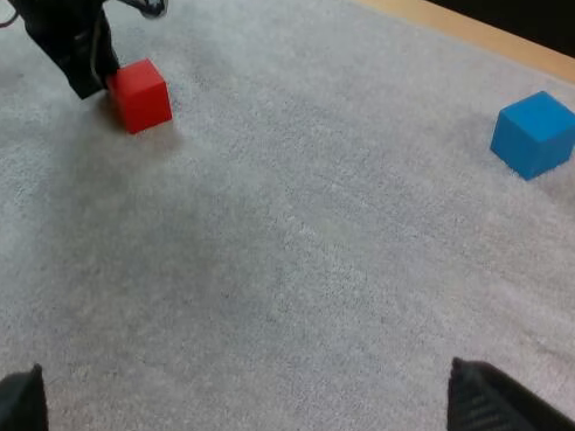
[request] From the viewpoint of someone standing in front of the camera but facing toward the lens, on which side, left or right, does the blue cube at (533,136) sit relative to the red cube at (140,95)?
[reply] Left
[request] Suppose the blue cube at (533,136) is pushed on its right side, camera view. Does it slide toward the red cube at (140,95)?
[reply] Yes
